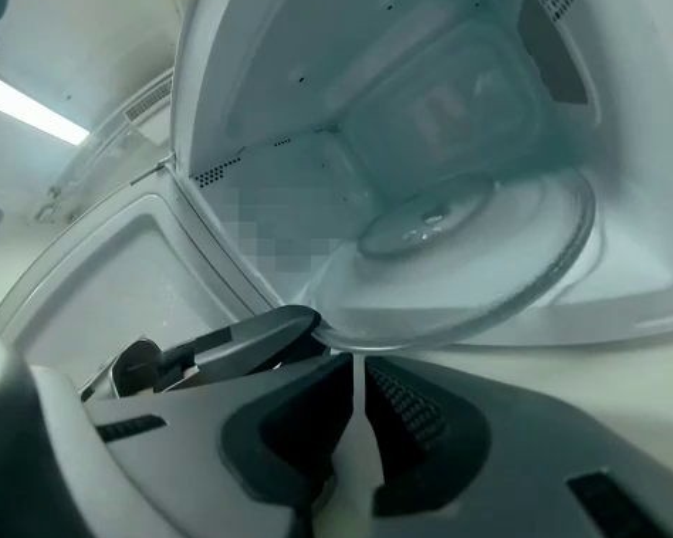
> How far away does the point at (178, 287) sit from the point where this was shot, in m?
0.194 meters.
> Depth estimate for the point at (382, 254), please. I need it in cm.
Maybe 19.9 centimeters.
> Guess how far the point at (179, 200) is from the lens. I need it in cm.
18.9 centimeters from the camera.
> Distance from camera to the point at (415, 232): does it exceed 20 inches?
No
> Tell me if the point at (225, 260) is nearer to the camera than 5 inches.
No
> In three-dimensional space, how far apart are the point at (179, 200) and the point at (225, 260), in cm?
Roughly 7.7 centimeters.
